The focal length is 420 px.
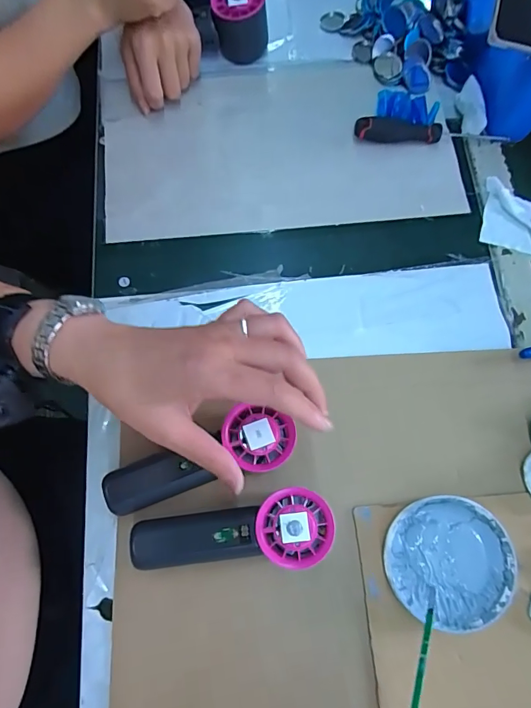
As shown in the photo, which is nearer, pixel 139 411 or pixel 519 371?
pixel 139 411

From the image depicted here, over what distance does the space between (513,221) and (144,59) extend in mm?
413

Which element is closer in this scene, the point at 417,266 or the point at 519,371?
the point at 519,371

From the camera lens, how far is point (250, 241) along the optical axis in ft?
1.47

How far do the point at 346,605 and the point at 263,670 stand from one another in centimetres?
8.1

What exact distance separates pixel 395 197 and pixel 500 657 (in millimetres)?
433

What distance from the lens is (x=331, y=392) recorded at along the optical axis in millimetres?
389

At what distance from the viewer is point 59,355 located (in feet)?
0.92

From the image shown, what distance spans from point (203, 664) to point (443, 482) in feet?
0.81

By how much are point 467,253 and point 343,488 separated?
10.77 inches

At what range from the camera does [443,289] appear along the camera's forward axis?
1.401ft

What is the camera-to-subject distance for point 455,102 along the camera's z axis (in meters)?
0.50

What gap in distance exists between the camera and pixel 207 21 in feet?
1.62

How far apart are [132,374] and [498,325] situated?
34.5 cm

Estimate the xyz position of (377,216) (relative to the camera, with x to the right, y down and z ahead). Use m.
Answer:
(0.119, -0.142, 0.458)

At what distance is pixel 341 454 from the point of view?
373 mm

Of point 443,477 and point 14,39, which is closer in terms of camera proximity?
point 443,477

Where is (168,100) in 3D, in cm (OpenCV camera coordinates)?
(-10.6, -27.5, 49.5)

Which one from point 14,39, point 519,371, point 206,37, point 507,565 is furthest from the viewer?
point 206,37

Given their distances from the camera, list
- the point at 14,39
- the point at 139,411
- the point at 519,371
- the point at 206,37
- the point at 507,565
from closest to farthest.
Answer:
the point at 139,411, the point at 507,565, the point at 519,371, the point at 14,39, the point at 206,37

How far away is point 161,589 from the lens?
1.093 feet

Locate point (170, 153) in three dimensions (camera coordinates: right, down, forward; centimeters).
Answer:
(-10.2, -21.5, 48.3)

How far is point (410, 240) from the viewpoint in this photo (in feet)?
1.47
